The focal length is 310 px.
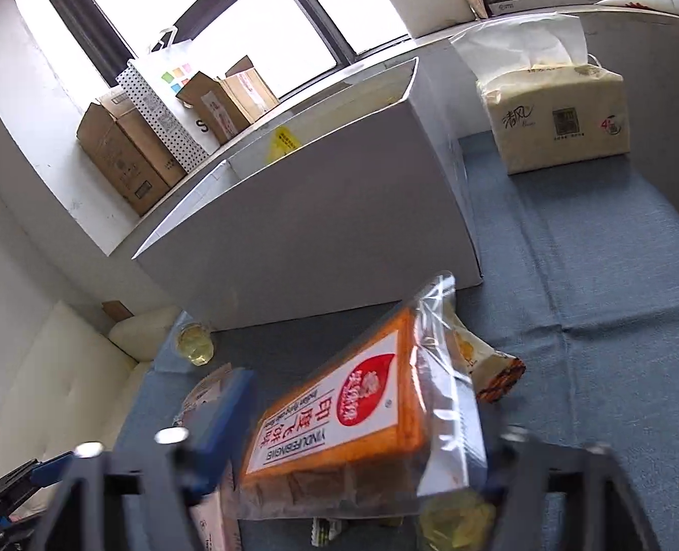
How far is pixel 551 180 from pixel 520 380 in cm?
17.8

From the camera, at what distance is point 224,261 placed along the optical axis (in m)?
0.22

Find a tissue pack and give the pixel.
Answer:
[555,119]

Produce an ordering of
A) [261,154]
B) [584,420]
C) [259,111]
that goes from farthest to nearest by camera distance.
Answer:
1. [259,111]
2. [261,154]
3. [584,420]

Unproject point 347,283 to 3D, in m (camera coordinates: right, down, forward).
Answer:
(0.006, 0.005, 0.209)

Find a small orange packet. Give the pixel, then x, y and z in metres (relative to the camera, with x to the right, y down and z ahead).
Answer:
(489,367), at (0.067, 0.040, 0.123)

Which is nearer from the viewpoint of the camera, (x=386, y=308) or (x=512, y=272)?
(x=512, y=272)

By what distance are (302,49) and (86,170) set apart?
78.2 centimetres

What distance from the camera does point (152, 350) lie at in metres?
0.95

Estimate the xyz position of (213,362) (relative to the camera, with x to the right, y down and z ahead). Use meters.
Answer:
(-0.124, 0.084, 0.280)

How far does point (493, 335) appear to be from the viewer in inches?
6.01

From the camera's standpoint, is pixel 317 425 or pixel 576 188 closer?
pixel 317 425

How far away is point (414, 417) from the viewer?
0.08 m

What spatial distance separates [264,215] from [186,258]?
3.78 inches

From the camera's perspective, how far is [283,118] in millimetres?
386

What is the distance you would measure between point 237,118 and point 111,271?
63.5 cm

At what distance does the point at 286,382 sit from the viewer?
0.21 metres

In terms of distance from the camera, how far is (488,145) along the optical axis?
0.30 m

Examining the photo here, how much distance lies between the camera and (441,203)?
0.485 ft
